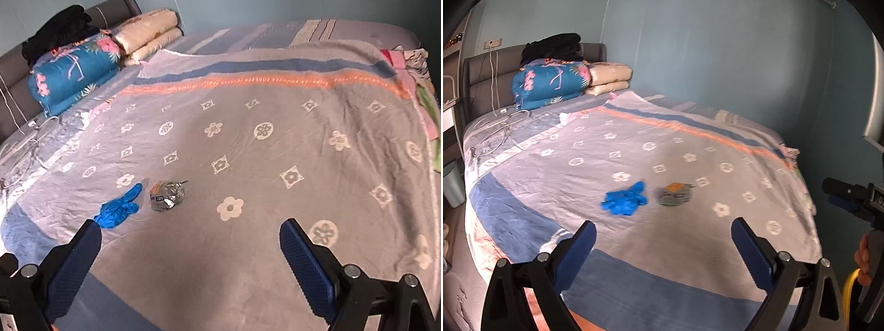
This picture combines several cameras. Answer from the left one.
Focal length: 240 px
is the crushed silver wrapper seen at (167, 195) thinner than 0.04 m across No
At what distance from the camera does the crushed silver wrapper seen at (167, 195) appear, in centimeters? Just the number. 41.7
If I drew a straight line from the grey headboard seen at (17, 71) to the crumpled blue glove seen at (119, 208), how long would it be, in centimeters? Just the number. 175.4
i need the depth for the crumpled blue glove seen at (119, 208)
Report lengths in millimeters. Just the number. 457
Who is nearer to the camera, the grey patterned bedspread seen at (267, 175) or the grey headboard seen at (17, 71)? grey patterned bedspread
